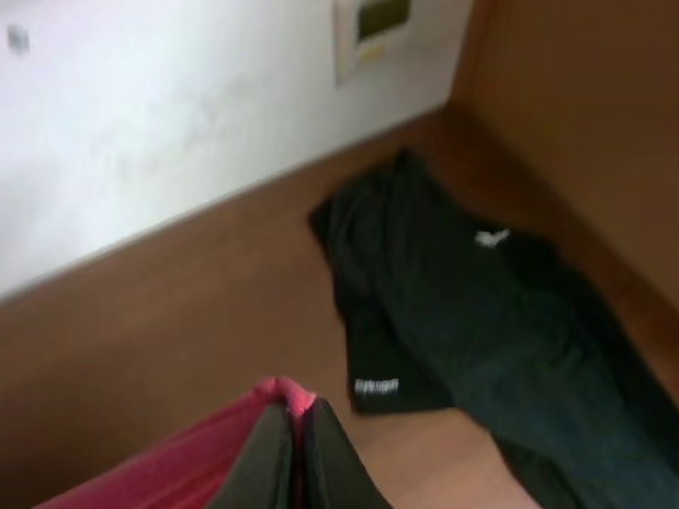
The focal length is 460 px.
Q: How far from the camera would you say pixel (x=188, y=123) is in metres? Return JSON.
A: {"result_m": 0.580}
Q: How far from the camera would you say pixel (x=403, y=92) is in metres? Return JSON.
A: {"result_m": 0.747}
Q: How far from the camera would you say pixel (x=310, y=26) is in metres? Return JSON.
A: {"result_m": 0.563}
Q: How far from the camera would you say pixel (x=507, y=474) is in metres? Return JSON.
A: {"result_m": 0.520}
Q: How far from the camera would you say pixel (x=674, y=113) is in metres? Return JSON.
A: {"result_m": 0.525}
Q: How far from the camera would you say pixel (x=126, y=207) is in metres? Return JSON.
A: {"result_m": 0.633}
Q: How far is pixel (x=310, y=26) away from pixel (x=674, y=113) in metres? Return JSON.
A: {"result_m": 0.417}
Q: I want to know how far pixel (x=579, y=414) is from the camera. Use metres. Return JSON.
A: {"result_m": 0.533}
